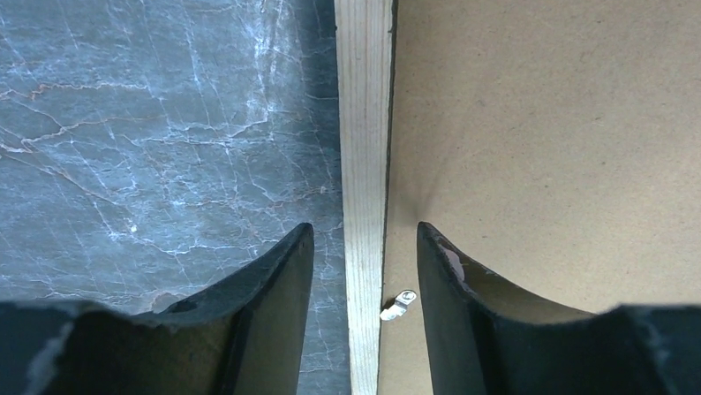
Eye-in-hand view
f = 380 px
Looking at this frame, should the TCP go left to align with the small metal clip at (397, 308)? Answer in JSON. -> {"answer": false}
